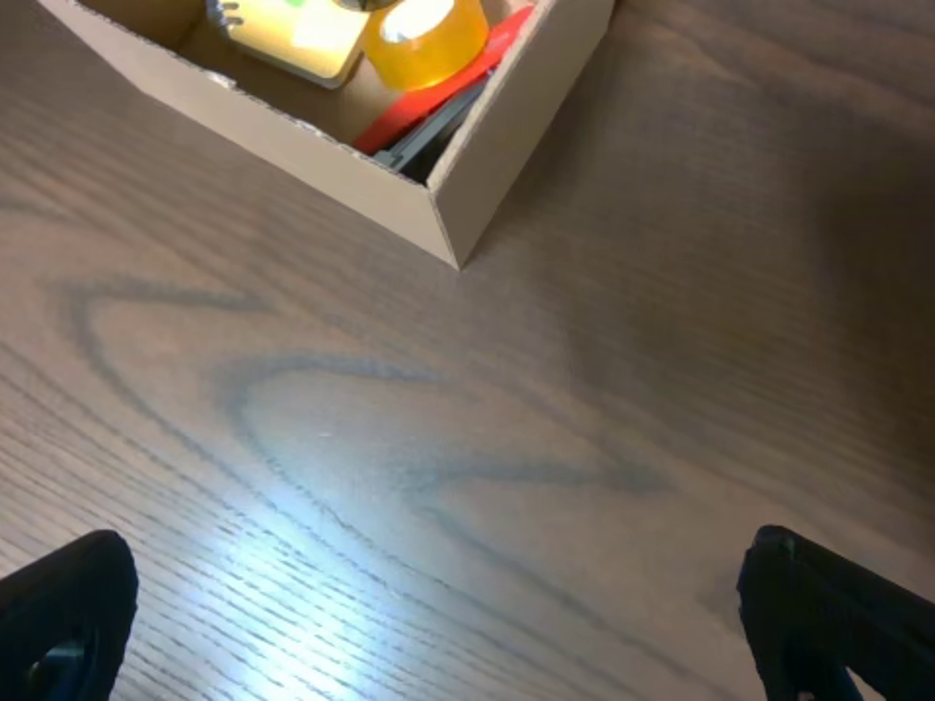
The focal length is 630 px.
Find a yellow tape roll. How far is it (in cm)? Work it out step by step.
Location: (427, 32)
Opposite edges: (365, 45), (484, 45)
Span in the image = 484 - 365 = 119 px
Real span ≈ 5.1 cm
Distance = focal length * real span / span in the image = 630 * 5.1 / 119 = 27.0 cm
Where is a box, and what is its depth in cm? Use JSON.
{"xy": [306, 135], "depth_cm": 20.2}
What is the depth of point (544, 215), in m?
0.288
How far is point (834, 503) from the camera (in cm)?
25.8
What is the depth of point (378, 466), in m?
0.285
